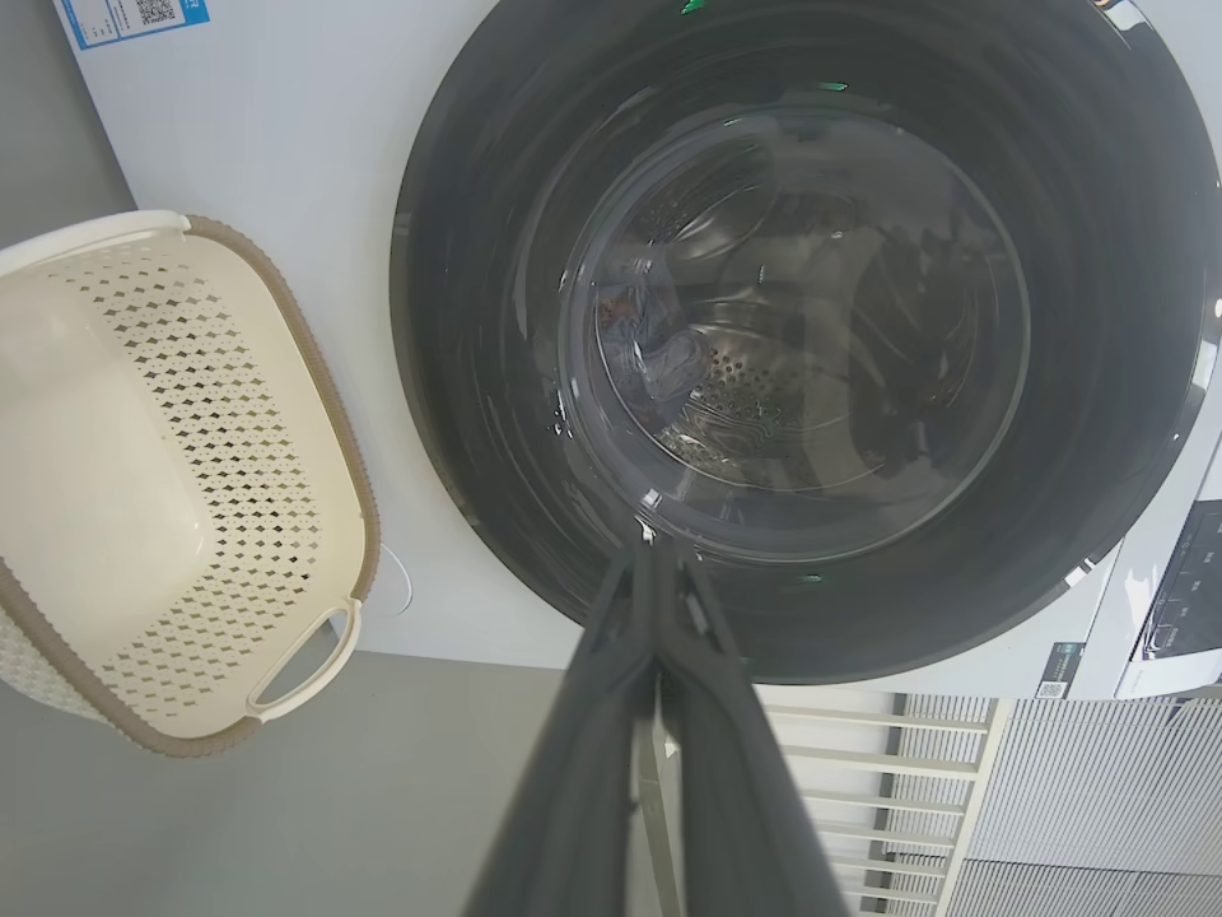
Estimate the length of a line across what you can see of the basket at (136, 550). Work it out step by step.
Actual size ≈ 27.9 cm
Edge pixels: (4, 251), (224, 747)
Size in pixels = √((224 - 4)² + (747 - 251)²) = 543 px
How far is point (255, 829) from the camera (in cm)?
51.6
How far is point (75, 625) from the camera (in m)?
0.388
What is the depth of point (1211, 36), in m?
0.269
